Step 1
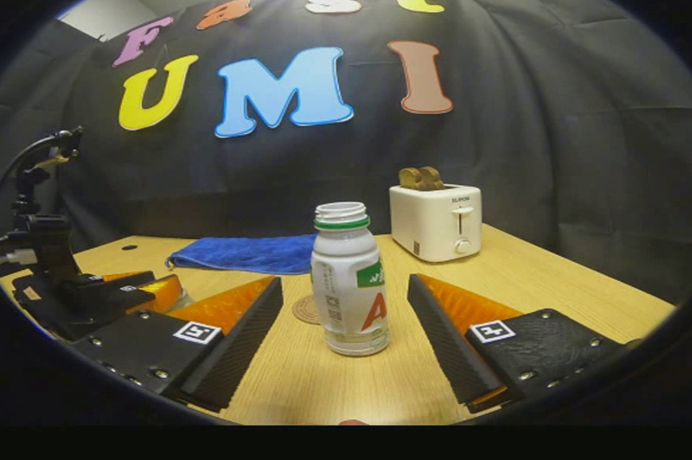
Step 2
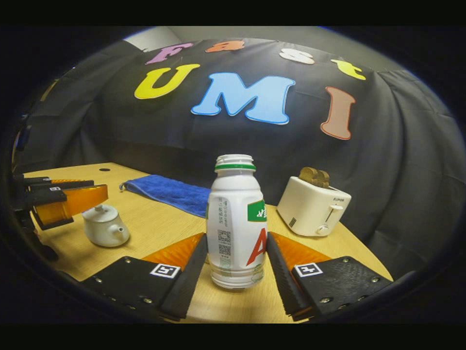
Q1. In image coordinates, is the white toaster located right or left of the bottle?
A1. right

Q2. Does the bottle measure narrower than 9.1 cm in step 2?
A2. yep

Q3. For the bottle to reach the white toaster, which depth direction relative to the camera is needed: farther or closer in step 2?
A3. farther

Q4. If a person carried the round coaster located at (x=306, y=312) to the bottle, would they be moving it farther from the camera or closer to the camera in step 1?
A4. closer

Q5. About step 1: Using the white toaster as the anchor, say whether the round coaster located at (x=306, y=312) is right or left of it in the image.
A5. left

